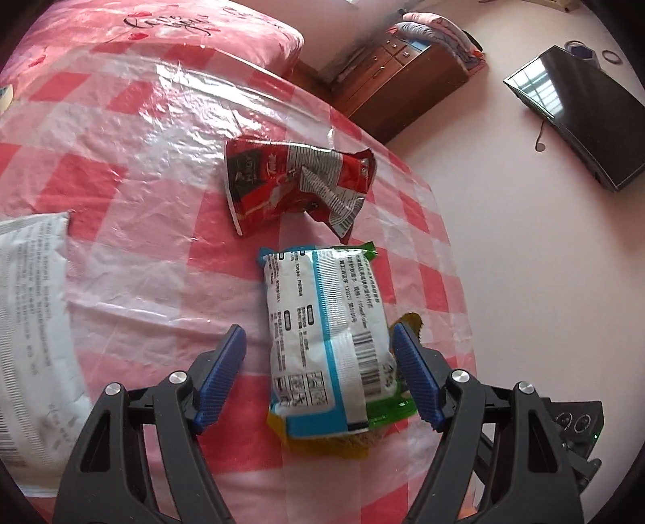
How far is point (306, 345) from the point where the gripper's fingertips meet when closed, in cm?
2.7

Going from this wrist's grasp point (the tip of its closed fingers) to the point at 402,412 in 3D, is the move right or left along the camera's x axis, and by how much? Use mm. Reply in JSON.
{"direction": "right", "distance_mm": 40}

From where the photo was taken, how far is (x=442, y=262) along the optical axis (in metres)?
0.30

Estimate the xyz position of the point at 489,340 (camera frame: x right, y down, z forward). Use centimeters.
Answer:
(52.8, 24.0, 60.3)

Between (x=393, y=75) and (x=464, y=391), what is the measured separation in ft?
4.89

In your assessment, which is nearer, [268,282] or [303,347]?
[303,347]

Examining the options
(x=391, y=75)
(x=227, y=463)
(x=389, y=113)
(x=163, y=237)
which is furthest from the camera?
(x=389, y=113)

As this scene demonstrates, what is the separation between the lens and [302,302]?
0.12m

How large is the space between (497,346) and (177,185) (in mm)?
824

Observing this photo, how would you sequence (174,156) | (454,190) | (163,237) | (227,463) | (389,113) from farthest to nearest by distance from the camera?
(389,113) > (454,190) > (174,156) > (163,237) > (227,463)

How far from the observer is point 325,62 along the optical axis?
5.764 ft

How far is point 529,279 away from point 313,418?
780 mm

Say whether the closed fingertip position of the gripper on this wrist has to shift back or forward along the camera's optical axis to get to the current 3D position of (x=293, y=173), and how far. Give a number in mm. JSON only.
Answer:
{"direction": "forward", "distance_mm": 20}

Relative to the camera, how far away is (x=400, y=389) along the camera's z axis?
0.10 metres

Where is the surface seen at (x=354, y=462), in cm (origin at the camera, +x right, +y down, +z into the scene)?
(2.3, 13.0, 12.2)

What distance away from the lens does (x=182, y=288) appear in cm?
11.2

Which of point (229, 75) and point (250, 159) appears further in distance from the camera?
point (229, 75)

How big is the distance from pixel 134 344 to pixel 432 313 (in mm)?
257

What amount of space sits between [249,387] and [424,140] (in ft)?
4.57

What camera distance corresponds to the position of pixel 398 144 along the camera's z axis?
1316mm

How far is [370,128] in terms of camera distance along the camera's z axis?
1.34m

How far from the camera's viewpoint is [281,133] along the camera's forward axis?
0.692 feet

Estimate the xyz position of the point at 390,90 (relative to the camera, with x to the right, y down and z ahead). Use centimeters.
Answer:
(40.2, -96.6, 109.9)

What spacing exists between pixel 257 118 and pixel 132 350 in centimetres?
21.3

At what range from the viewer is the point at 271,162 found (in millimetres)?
148

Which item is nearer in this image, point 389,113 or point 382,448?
point 382,448

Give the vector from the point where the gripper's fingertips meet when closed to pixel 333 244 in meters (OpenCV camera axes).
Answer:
(0.012, -0.049, 0.059)
